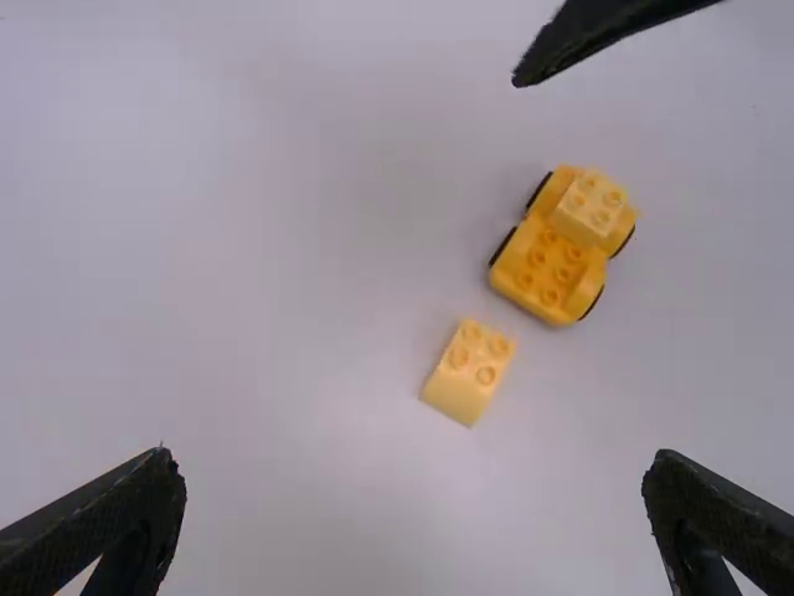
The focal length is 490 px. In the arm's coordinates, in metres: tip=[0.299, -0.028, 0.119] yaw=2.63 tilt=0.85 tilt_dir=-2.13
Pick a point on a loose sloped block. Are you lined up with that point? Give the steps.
Loose sloped block: pixel (468, 370)
Spot straight below the gripper: (391, 492)
Offset right in the image: about 0.038 m
Offset up in the image: about 0.058 m
Image right, in the arm's axes = (cos(yaw), sin(yaw)) = (cos(2.63), sin(2.63)) = (-0.872, 0.490)
Image up, in the arm's axes = (-sin(yaw), cos(yaw)) = (-0.490, -0.872)
Move = offset right * image right + offset up * image up = 0.038 * (-0.872, 0.490) + 0.058 * (-0.490, -0.872) = (-0.062, -0.032) m
Target = tip + move = (0.299, -0.028) + (-0.062, -0.032) = (0.237, -0.060) m
Distance to move = sqrt((-0.062)^2 + (-0.032)^2) = 0.070 m
Lined up (within 0.02 m)? 0.070 >= 0.02, so no
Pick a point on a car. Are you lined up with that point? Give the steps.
Car: pixel (561, 246)
Spot straight below the gripper: (391, 492)
Offset right in the image: about 0.096 m
Offset up in the image: about 0.132 m
Image right, in the arm's axes = (cos(yaw), sin(yaw)) = (cos(2.63), sin(2.63)) = (-0.872, 0.490)
Image up, in the arm's axes = (-sin(yaw), cos(yaw)) = (-0.490, -0.872)
Move = offset right * image right + offset up * image up = 0.096 * (-0.872, 0.490) + 0.132 * (-0.490, -0.872) = (-0.148, -0.068) m
Target = tip + move = (0.299, -0.028) + (-0.148, -0.068) = (0.151, -0.096) m
Distance to move = sqrt((-0.148)^2 + (-0.068)^2) = 0.163 m
Lined up (within 0.02 m)? 0.163 >= 0.02, so no
